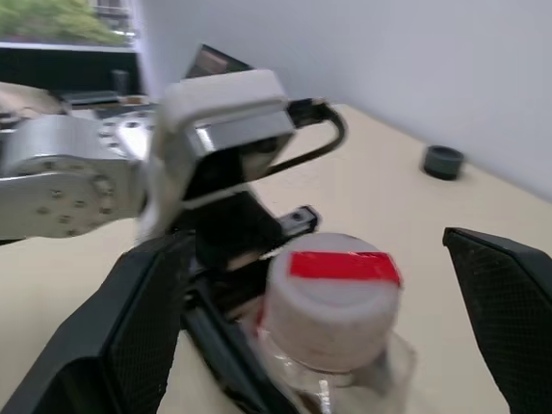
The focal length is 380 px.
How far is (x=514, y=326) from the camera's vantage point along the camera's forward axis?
7.3 cm

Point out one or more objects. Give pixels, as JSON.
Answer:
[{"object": "cap", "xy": [331, 293]}]

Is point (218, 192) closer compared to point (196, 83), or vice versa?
point (196, 83)

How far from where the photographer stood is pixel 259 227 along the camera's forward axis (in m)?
0.189

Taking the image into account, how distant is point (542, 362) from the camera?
0.065m

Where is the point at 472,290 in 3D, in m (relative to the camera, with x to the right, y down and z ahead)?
(0.047, 0.020, 0.089)

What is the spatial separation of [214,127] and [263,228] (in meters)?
0.070

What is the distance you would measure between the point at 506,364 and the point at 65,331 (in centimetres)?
8.2

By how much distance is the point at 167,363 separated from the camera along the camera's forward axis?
78 mm

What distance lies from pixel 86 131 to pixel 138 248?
6.82 inches

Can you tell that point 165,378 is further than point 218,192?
No

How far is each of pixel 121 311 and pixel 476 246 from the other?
0.077 meters

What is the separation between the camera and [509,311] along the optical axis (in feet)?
0.244

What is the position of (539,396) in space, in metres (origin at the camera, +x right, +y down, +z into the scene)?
(0.046, 0.033, 0.065)

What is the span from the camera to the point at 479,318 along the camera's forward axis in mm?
86

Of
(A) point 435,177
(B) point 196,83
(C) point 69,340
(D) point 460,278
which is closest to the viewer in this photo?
(C) point 69,340

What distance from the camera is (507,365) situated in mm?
75

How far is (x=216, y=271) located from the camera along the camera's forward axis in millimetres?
177
